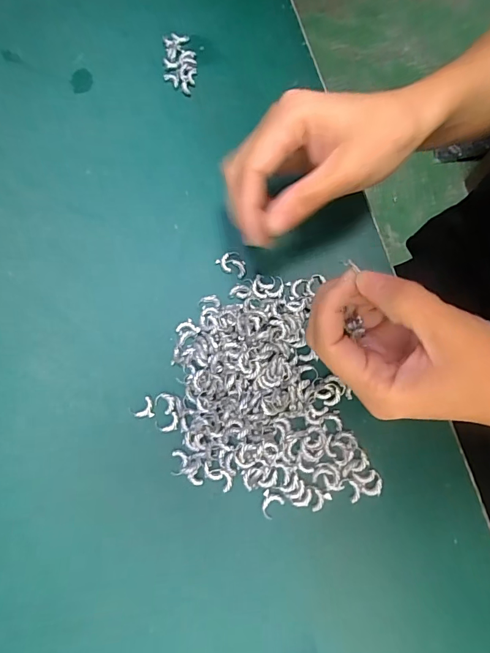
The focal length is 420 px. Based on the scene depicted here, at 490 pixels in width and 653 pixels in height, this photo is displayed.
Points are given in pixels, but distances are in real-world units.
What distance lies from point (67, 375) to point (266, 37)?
301 mm

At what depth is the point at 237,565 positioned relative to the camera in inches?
9.97

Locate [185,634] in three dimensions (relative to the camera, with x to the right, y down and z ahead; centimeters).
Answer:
(-3.3, 17.6, 24.6)

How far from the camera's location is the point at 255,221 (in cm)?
23.0

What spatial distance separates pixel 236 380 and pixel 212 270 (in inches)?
3.16

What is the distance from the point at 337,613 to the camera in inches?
9.60

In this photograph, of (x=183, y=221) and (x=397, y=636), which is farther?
(x=183, y=221)

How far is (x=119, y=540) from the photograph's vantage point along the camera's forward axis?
0.863ft

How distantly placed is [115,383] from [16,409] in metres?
0.065

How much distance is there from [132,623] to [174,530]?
5.4 centimetres

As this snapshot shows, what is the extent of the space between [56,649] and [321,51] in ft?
4.626

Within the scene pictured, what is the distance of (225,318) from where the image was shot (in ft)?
0.925

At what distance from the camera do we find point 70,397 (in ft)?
0.932

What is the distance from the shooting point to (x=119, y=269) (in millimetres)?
302

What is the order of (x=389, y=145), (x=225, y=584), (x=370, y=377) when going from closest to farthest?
1. (x=370, y=377)
2. (x=389, y=145)
3. (x=225, y=584)

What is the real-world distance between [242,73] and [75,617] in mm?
388

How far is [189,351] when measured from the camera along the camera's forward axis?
28.1 cm

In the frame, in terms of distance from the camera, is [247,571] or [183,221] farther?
[183,221]

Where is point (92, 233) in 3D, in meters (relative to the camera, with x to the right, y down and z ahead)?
(-0.107, -0.066, 0.308)

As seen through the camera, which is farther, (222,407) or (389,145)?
(222,407)

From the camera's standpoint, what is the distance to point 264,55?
1.097 feet

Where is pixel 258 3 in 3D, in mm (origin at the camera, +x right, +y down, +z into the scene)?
(13, -265, 346)

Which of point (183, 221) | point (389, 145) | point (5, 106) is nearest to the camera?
point (389, 145)
